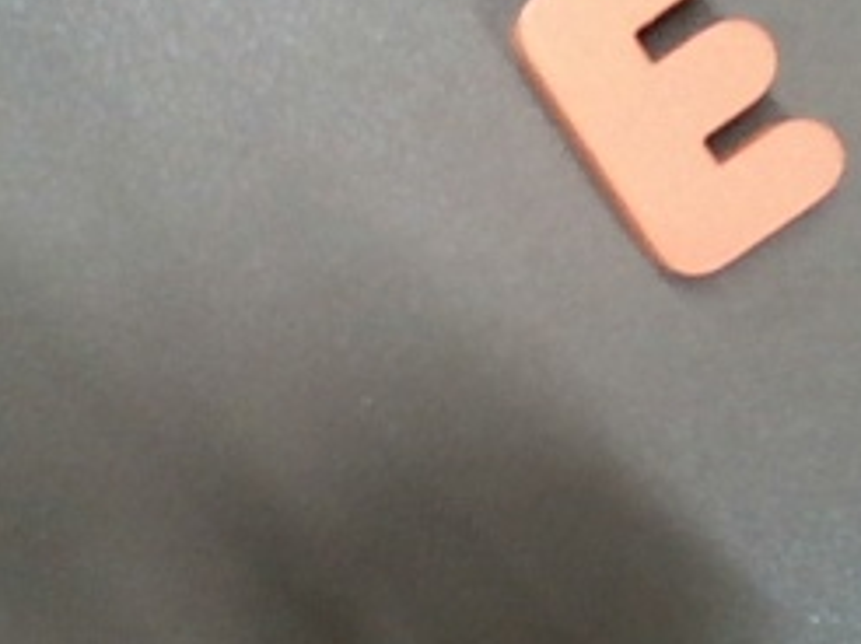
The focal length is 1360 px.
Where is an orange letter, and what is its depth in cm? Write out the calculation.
Location: (642, 117)
Endpoints: (586, 155), (768, 36)
Size in the image = √((768 − 586)² + (155 − 36)²) = 217 px
Real size ≈ 2.1 cm
Depth = focal length × real size ÷ size in the image = 1360 × 2.1 ÷ 217 = 13.2 cm
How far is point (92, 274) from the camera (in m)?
0.138
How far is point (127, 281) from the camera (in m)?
0.138
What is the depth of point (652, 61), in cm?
13.6
